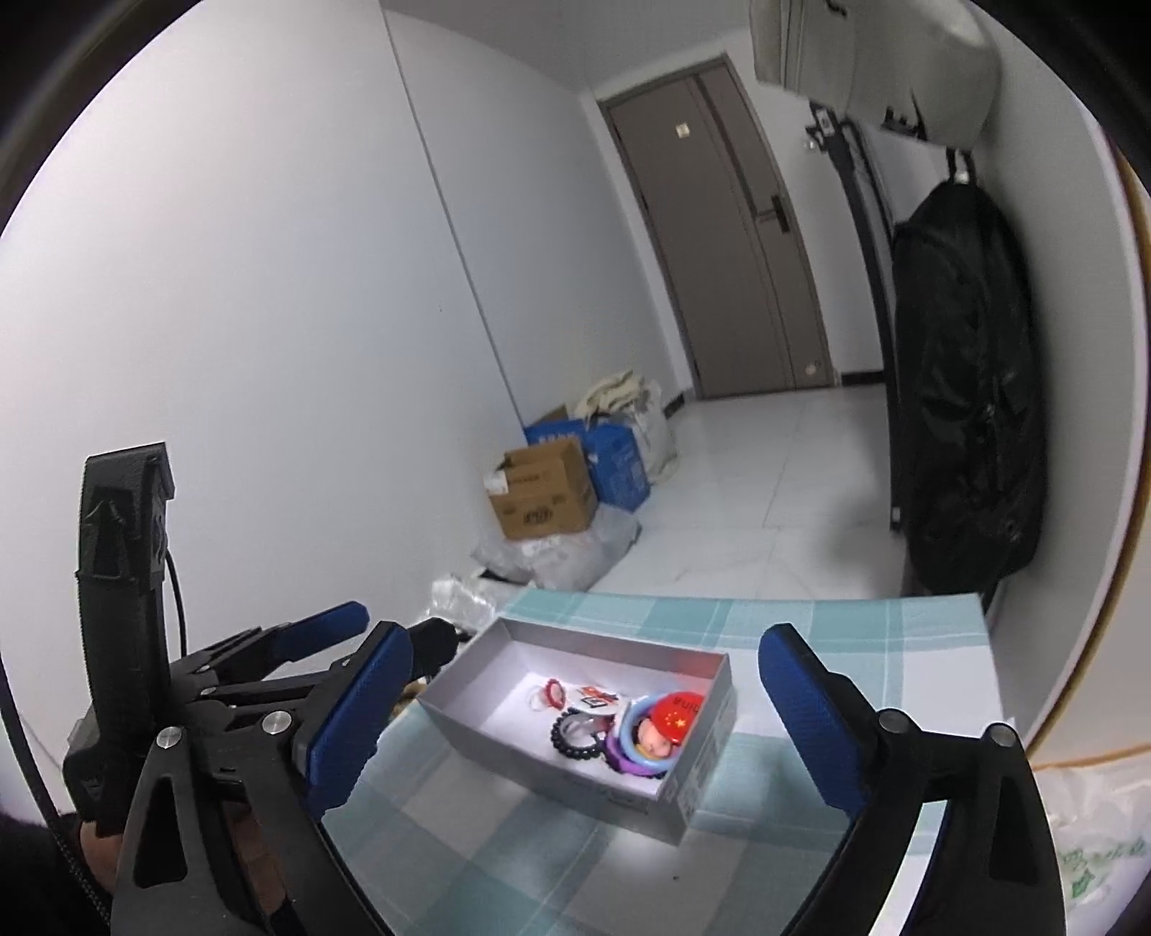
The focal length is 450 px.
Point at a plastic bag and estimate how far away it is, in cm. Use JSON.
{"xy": [565, 560], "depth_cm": 113.4}
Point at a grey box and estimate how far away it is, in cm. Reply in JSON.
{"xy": [477, 700], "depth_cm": 30.1}
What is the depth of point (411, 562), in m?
1.108
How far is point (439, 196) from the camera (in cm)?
114.0
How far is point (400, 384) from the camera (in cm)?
108.2
